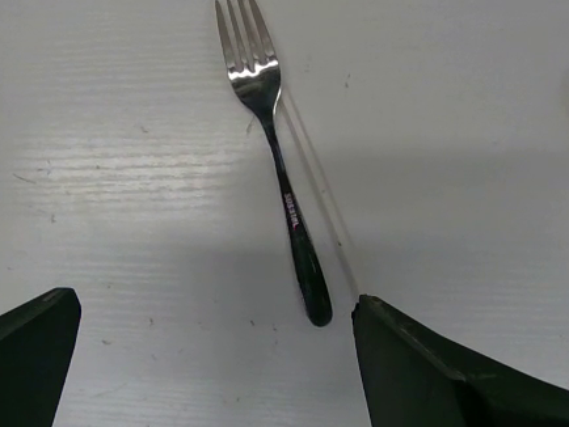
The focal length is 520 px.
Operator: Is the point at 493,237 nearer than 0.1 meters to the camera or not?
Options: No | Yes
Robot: No
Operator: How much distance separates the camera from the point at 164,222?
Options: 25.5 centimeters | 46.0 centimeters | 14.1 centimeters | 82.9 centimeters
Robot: 25.5 centimeters
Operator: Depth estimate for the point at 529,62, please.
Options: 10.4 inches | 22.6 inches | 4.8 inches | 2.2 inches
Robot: 10.4 inches
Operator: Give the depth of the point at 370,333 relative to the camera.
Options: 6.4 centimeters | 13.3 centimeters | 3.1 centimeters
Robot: 13.3 centimeters
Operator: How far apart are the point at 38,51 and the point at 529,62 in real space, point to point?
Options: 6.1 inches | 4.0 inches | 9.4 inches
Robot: 9.4 inches
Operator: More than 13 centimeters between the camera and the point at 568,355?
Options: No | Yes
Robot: Yes
